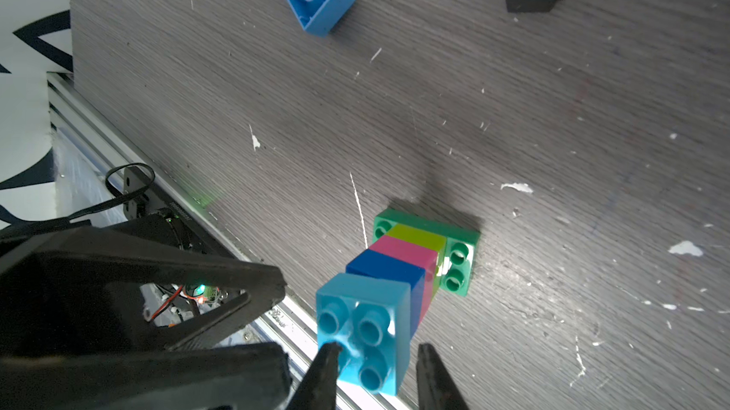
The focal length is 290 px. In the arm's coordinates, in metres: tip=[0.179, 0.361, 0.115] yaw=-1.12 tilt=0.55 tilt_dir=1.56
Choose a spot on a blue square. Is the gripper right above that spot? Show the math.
Blue square: at (373, 264)
Going straight down, the gripper lands at: (391, 346)
Offset right in the picture ~ -0.024 m
Offset up in the picture ~ 0.012 m
Picture right, in the arm's axes = (cos(yaw), sin(yaw)) = (cos(-1.12), sin(-1.12)) = (0.436, -0.900)
Picture up, in the arm's axes = (-sin(yaw), cos(yaw)) = (0.900, 0.436)
Move = offset right * picture right + offset up * picture up = -0.024 * (0.436, -0.900) + 0.012 * (0.900, 0.436) = (0.000, 0.027) m
Target = tip + move = (0.179, 0.361) + (0.000, 0.027) = (0.179, 0.388) m
Length of the move = sqrt(0.000**2 + 0.027**2) = 0.027 m
Lined up (within 0.02 m)? 0.027 >= 0.02, so no
